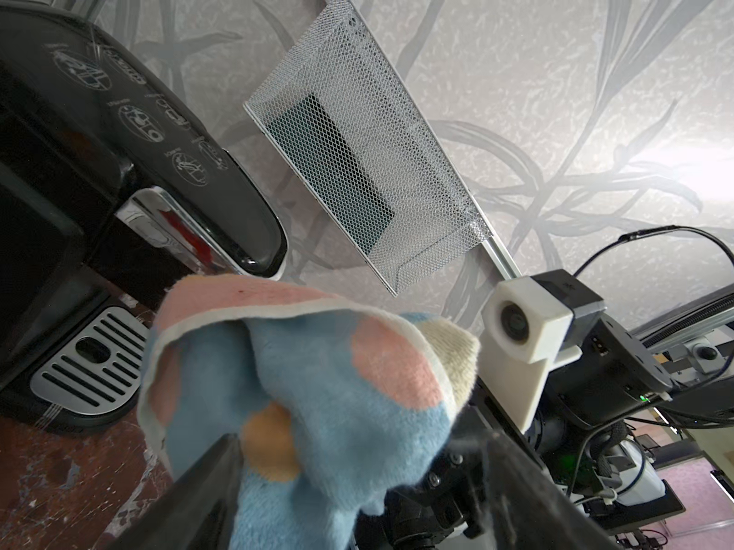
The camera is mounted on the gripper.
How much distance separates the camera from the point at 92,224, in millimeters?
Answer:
around 173 mm
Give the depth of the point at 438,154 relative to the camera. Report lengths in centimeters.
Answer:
around 47.4 cm
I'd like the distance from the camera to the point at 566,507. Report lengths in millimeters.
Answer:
around 65 mm
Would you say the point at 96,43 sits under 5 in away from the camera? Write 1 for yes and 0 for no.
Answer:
0
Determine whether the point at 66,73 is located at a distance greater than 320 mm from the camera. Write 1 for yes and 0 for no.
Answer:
0
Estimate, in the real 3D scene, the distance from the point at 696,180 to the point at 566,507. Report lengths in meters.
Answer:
around 0.693 m
